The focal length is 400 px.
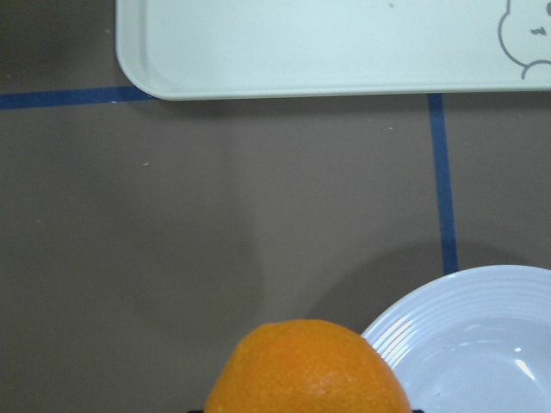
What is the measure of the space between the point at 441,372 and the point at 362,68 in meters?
0.20

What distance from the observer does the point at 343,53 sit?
261mm

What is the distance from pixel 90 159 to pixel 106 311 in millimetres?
96

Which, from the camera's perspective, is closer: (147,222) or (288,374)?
(288,374)

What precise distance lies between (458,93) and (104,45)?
23.3 centimetres

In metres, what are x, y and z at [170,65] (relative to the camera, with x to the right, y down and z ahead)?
(-0.066, -0.091, 0.254)

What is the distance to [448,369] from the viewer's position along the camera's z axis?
23.9 cm

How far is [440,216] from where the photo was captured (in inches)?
10.29

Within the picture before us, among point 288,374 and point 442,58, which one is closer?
point 288,374

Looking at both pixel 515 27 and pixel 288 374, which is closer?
pixel 288 374

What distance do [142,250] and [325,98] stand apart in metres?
0.15

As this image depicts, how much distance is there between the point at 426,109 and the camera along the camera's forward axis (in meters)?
0.26

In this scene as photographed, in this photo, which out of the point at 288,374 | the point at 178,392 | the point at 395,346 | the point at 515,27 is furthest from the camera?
the point at 515,27

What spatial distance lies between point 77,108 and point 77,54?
35 mm

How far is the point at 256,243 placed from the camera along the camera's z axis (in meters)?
0.26

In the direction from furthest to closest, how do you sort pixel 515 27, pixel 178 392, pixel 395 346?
pixel 515 27 > pixel 178 392 > pixel 395 346

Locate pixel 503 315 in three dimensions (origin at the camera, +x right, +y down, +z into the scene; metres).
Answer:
(0.131, 0.062, 0.229)

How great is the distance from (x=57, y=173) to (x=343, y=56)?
0.650 ft

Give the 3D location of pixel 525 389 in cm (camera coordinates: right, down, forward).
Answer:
(15.5, 11.2, 24.5)

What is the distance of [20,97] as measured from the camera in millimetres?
252

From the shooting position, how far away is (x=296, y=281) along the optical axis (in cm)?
25.4

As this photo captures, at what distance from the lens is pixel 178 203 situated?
0.25 m

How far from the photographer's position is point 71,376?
9.64 inches
